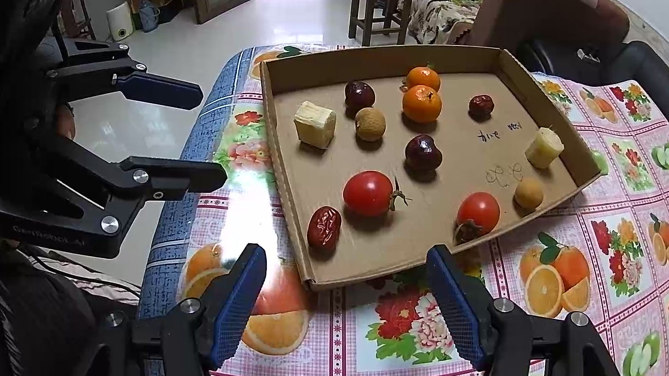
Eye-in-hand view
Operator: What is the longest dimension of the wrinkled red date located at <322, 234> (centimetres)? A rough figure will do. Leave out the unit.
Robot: 3
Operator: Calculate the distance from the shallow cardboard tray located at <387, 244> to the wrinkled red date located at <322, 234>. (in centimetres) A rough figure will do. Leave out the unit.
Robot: 5
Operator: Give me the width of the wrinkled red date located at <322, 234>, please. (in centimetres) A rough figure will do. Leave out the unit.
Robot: 2
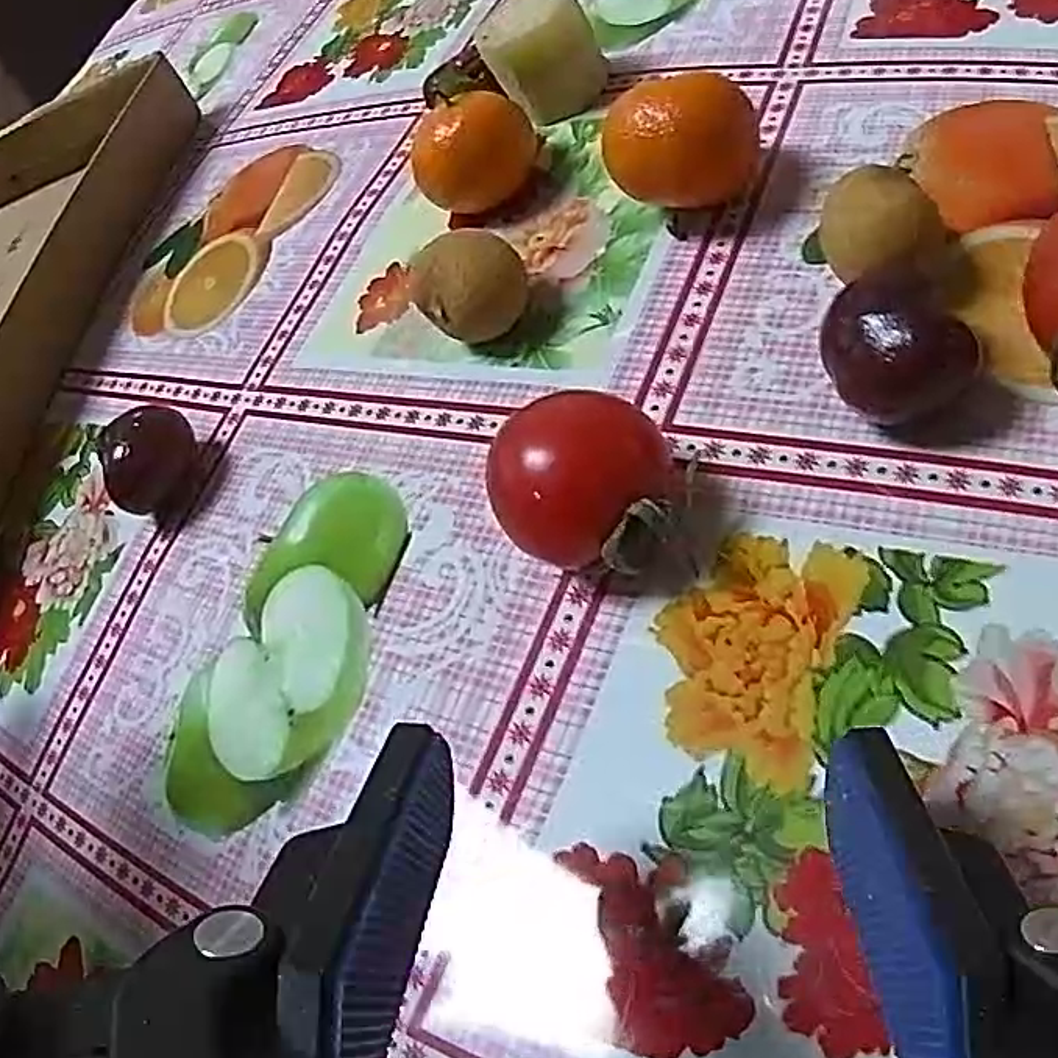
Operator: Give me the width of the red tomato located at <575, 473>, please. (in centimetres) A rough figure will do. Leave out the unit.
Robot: 3
